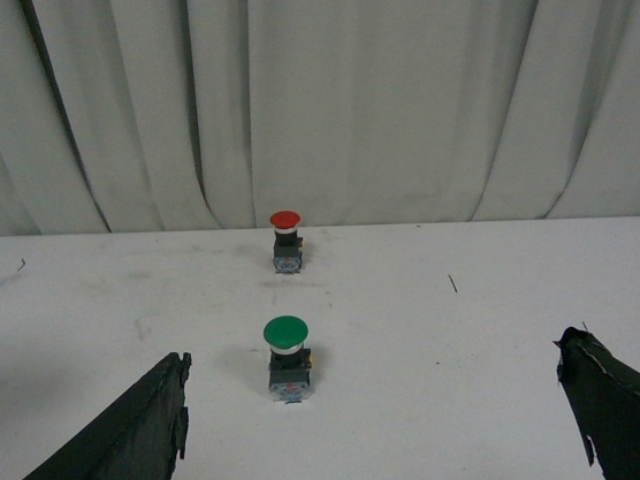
Operator: Tell me whether the spot at pixel column 134, row 105 is closer to the camera than the spot at pixel column 212, row 379. Return a boolean.
Robot: false
Operator: Next, the distance between the spot at pixel column 540, row 272 and the spot at pixel column 597, row 368. (Unit: centimetres) No need to be exact.
Robot: about 56 cm
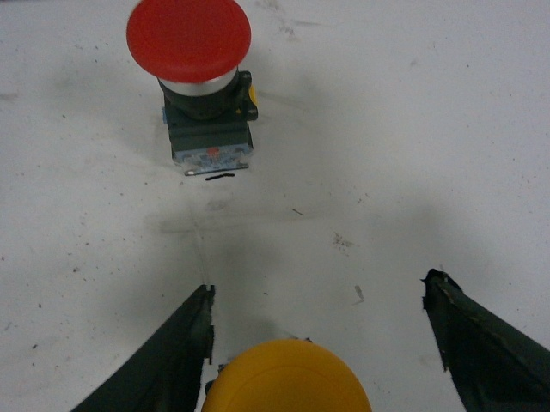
Operator: Tell me whether the spot at pixel column 48, row 384 is closer to the camera than the spot at pixel column 31, row 167. Return a boolean.
Robot: true
Operator: Next, the distance between the spot at pixel column 449, row 218 and the spot at pixel column 31, row 167. (Unit: centimetres) No need to be exact.
Robot: about 21 cm
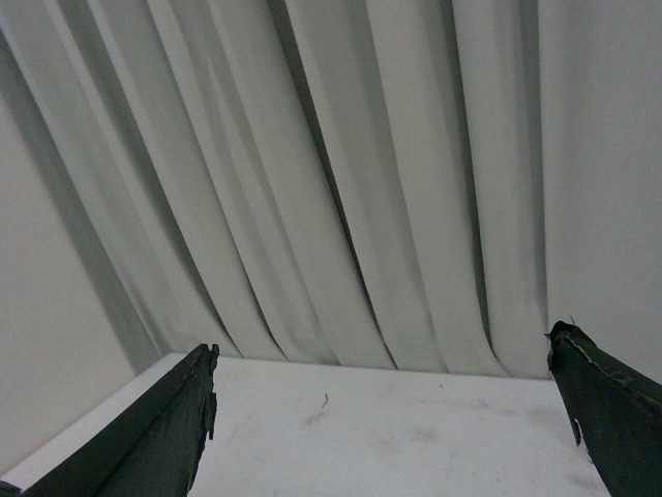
Operator: Tell me whether the spot at pixel column 130, row 58 is closer to the camera than the spot at pixel column 254, row 324. Return a boolean.
Robot: true
Operator: Next, the distance between the spot at pixel column 394, row 437 and the spot at pixel column 17, row 479. (Unit: centimetres) No need to be exact.
Robot: about 65 cm
